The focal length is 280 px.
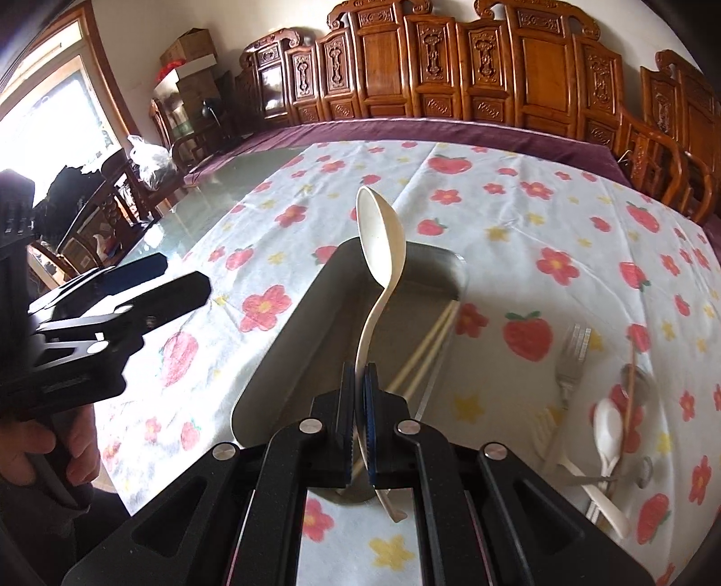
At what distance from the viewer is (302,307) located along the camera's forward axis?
0.225 metres

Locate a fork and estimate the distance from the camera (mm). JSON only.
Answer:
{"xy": [570, 365], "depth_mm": 187}

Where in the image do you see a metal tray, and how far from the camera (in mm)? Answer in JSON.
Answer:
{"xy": [289, 325], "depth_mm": 215}

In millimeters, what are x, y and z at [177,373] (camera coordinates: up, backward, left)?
(-83, -273, 217)

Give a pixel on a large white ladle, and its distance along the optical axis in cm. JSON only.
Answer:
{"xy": [381, 239], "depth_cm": 15.3}

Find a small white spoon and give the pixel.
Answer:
(609,428)

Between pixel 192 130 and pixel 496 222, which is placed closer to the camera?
pixel 496 222

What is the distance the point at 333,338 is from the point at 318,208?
24.2cm

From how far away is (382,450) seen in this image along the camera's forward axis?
0.239 feet

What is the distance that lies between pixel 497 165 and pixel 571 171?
0.529ft

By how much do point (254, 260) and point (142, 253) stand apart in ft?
1.408

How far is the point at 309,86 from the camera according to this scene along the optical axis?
43.79 inches

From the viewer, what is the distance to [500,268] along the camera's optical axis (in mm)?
267

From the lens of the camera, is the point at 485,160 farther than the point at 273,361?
Yes

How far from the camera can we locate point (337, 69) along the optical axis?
0.986 meters

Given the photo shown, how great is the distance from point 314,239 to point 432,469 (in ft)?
1.114

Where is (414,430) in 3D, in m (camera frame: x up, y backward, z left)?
(-0.038, -0.077, -0.017)

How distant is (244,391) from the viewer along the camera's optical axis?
0.182m

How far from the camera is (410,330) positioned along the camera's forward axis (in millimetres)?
246

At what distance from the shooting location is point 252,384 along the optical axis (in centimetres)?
18.8

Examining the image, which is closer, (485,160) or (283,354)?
(283,354)
